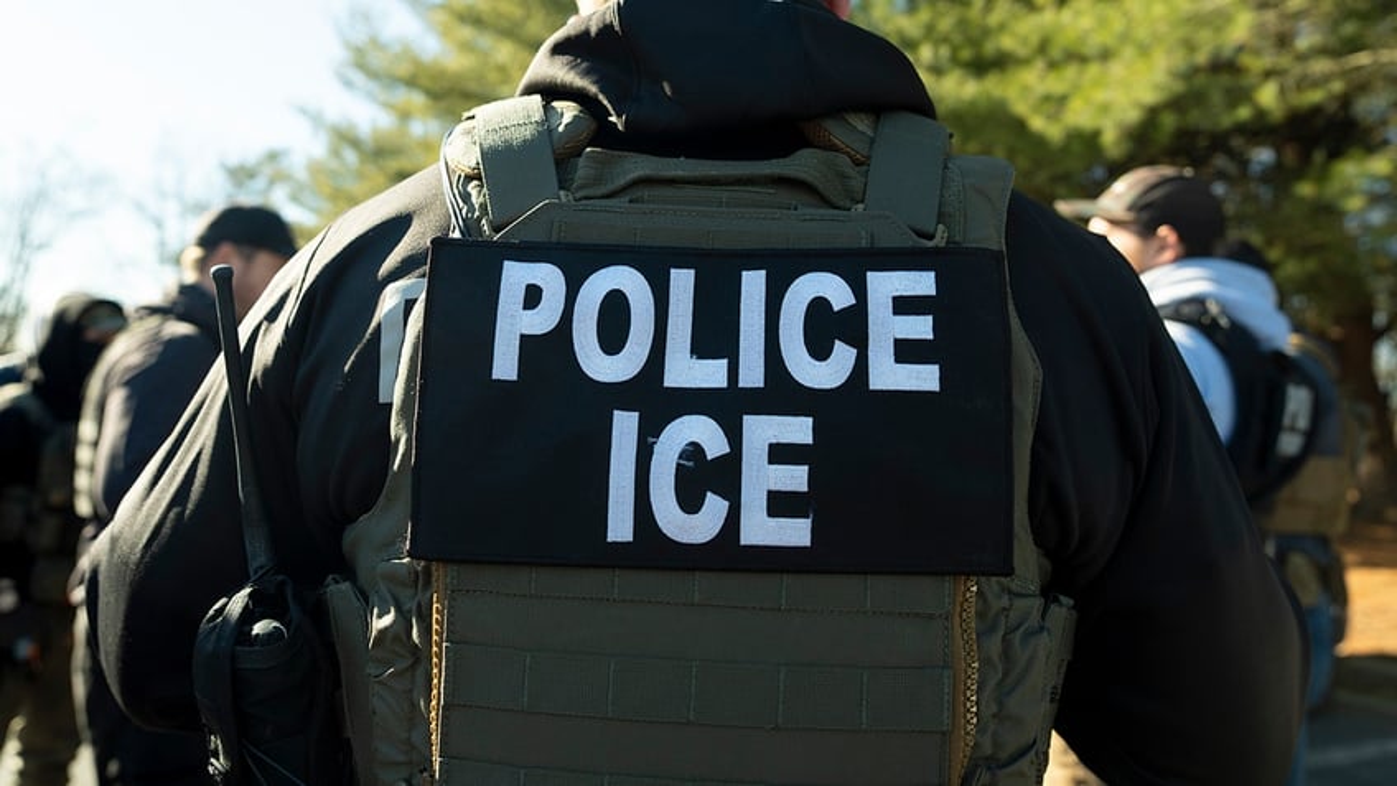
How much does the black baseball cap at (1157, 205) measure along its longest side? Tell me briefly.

The span of the black baseball cap at (1157, 205) along its longest direction is 0.28 metres.

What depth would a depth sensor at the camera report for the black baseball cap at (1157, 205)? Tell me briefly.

The depth of the black baseball cap at (1157, 205) is 3.11 metres.

